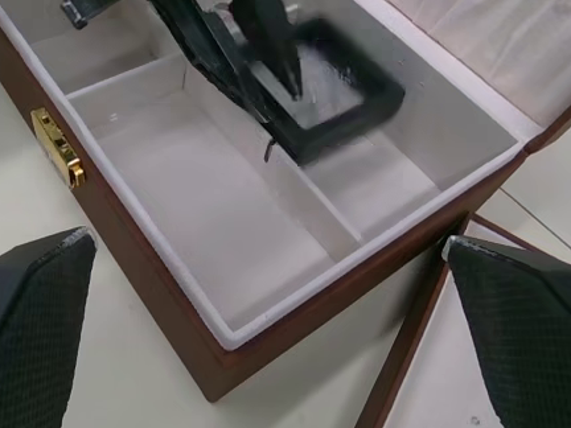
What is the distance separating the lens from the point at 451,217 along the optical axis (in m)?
0.238

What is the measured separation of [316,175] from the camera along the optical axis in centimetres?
27.1

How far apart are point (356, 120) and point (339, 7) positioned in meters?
0.071

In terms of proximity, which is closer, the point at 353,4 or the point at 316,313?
the point at 316,313

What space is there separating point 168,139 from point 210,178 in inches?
1.30

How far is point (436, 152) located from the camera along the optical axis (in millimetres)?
277

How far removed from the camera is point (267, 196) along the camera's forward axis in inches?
10.25

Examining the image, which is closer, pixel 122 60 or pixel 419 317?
pixel 419 317

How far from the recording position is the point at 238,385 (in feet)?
0.695

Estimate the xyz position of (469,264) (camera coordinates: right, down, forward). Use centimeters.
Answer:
(3.4, 1.0, 10.1)

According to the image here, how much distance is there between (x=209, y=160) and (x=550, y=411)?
0.211m

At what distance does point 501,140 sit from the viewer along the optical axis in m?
0.246

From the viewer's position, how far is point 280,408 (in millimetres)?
213

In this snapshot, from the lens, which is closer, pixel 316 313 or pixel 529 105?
pixel 316 313

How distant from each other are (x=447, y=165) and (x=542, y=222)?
73mm

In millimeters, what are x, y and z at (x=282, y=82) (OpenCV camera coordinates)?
(-2, -62, 245)

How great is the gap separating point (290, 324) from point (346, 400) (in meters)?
0.052

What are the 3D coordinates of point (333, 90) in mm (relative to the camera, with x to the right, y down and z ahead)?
(24, -63, 268)

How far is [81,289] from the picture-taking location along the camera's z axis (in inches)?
3.62

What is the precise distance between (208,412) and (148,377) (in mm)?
28

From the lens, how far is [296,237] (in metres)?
0.251
